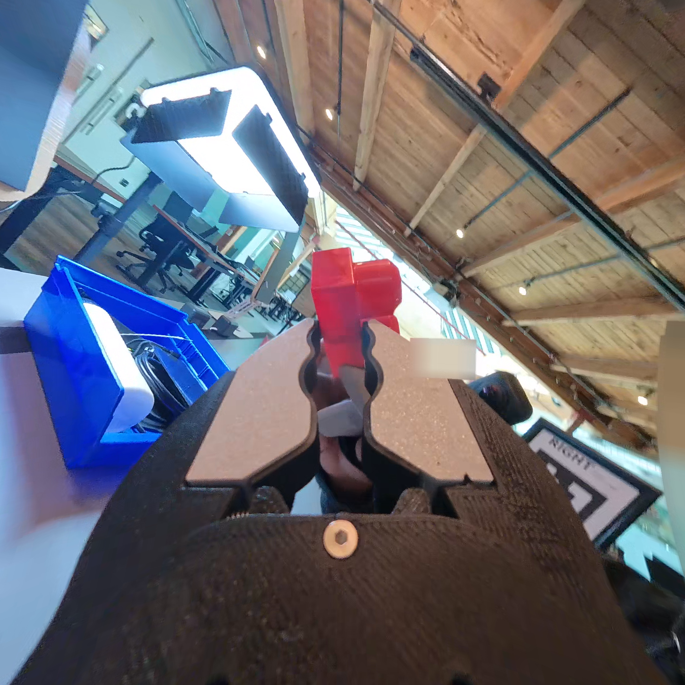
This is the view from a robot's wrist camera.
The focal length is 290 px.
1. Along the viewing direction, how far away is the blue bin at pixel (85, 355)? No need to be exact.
30 centimetres.
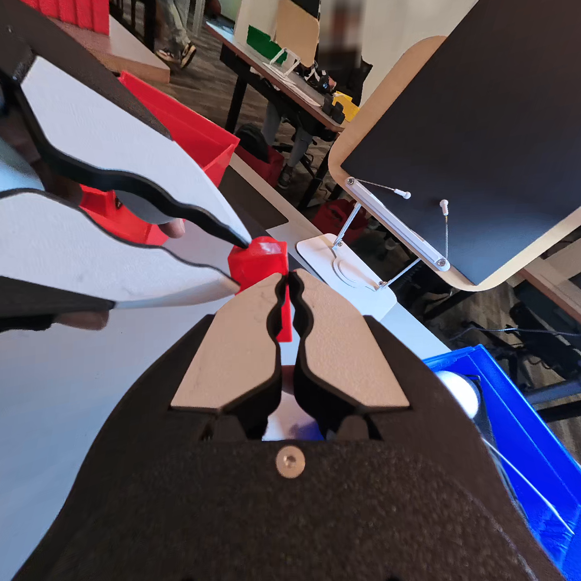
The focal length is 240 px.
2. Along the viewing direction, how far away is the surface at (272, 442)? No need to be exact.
5 centimetres.
